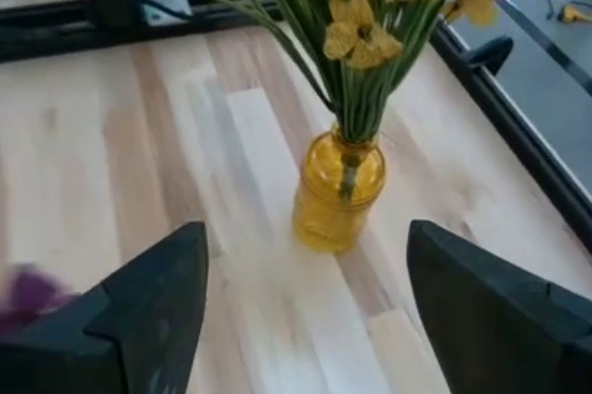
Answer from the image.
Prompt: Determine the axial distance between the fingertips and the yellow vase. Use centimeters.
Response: Approximately 23.0 cm.

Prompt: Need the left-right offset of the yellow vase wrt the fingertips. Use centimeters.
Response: 4.7 cm to the right.

